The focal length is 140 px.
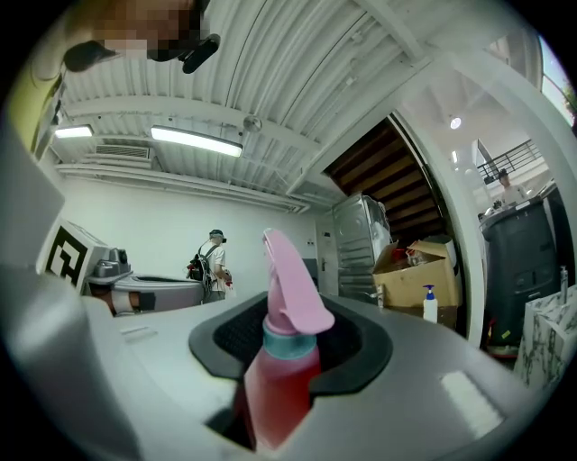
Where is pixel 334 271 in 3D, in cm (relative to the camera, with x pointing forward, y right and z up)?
(334.4, 116.6, -110.4)

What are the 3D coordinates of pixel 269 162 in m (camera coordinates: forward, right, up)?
(2.146, -0.350, 1.122)

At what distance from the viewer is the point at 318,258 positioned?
3.228 metres

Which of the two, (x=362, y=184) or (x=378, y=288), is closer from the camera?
(x=378, y=288)

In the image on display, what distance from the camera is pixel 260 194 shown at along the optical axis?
243.3 cm

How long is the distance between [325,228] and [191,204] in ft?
10.426

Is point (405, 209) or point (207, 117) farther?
point (405, 209)

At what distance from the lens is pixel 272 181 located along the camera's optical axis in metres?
2.619

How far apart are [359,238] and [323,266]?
202.6 cm

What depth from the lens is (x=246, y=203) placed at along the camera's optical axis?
275.2 cm

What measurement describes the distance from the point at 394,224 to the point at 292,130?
7.780 feet

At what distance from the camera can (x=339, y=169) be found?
2003 millimetres

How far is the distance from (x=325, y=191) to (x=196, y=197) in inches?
104.28

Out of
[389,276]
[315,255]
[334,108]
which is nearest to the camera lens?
[389,276]

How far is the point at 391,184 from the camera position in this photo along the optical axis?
176.9cm

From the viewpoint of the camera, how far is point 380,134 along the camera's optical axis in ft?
4.348

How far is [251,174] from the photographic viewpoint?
2398mm
